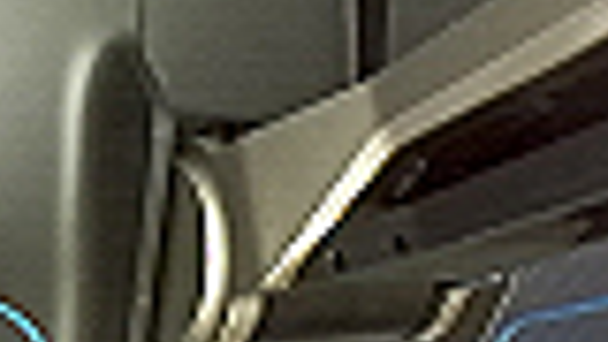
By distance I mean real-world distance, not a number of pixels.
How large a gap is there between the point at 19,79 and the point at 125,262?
0.357 feet

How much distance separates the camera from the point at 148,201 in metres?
0.342

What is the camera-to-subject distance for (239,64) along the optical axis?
0.454m

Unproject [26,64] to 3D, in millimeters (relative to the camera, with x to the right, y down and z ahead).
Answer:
(-142, -55, 339)

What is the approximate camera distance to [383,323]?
39.7cm

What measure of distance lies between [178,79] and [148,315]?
0.154 metres

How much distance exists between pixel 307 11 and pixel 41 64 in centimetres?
20.9

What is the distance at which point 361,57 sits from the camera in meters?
0.511

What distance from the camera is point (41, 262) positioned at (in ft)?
1.119

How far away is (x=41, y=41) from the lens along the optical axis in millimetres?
345

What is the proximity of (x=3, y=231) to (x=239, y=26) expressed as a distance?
0.209 metres

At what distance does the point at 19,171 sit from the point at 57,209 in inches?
1.11

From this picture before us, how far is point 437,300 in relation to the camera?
1.337 ft

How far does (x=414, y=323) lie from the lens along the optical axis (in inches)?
16.18

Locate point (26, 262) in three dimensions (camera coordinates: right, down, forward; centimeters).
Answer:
(-14.5, 4.7, 33.6)

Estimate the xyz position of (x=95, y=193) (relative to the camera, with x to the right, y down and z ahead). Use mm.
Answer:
(-111, 12, 351)

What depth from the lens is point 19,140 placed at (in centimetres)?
33.6
